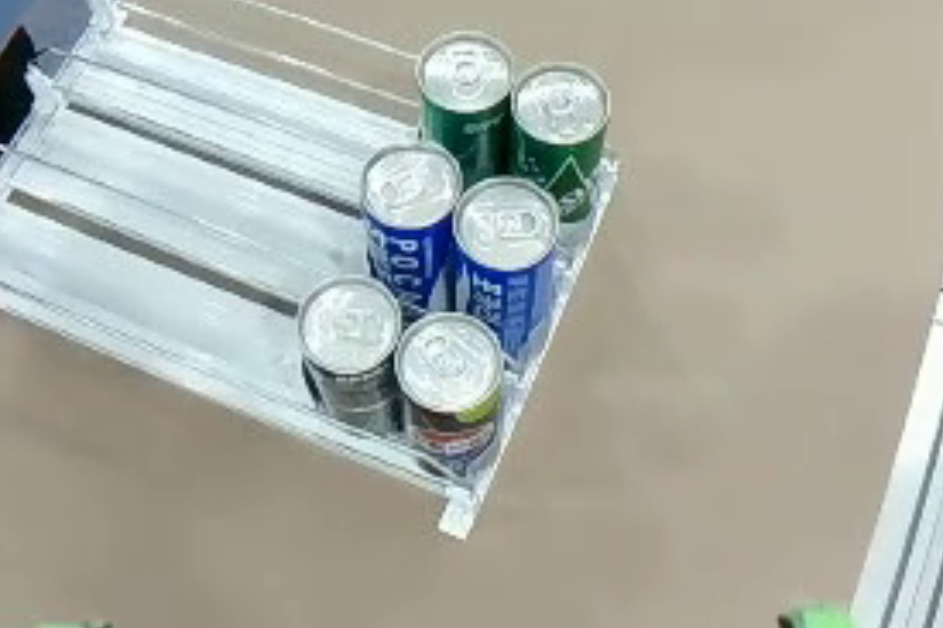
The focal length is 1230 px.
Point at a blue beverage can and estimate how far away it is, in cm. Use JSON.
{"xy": [502, 224], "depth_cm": 59.9}
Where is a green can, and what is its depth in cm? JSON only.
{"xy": [564, 108], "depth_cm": 63.1}
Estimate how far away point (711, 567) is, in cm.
66.5
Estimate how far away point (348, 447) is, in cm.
68.9
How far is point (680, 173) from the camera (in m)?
0.777
